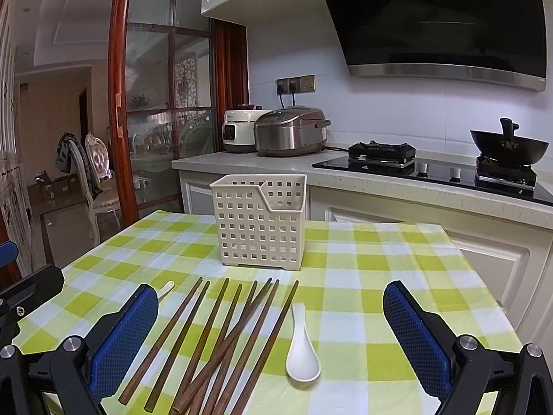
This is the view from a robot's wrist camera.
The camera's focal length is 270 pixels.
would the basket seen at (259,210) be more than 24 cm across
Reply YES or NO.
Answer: NO
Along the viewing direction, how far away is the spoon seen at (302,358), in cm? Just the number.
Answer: 25.3
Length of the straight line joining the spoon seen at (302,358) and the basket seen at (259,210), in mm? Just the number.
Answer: 234
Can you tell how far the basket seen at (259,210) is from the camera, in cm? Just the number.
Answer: 42.0
